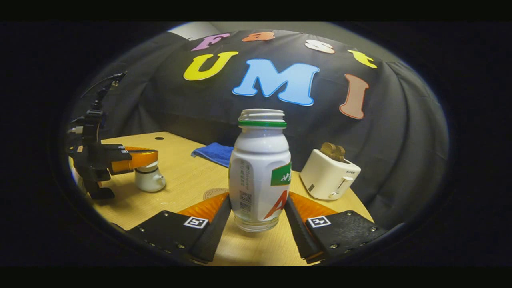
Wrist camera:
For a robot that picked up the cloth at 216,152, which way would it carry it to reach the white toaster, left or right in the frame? right
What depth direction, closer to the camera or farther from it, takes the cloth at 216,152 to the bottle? closer
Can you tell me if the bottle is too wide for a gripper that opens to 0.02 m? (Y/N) Y
